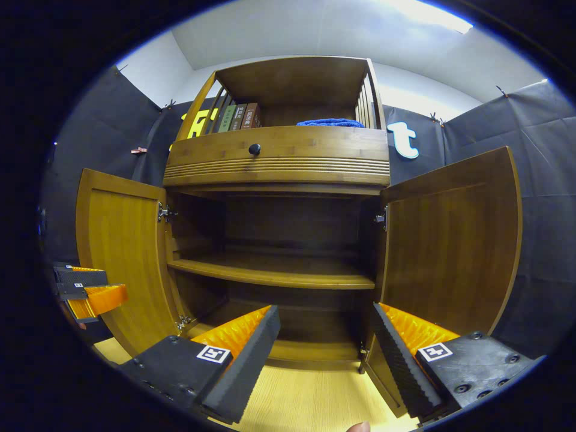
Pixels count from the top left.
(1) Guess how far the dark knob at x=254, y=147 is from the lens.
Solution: 371mm
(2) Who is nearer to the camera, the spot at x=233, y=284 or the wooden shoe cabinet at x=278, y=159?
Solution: the wooden shoe cabinet at x=278, y=159
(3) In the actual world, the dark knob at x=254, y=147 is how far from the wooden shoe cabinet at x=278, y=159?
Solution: 57mm
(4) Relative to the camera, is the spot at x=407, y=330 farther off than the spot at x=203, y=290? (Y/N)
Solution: N
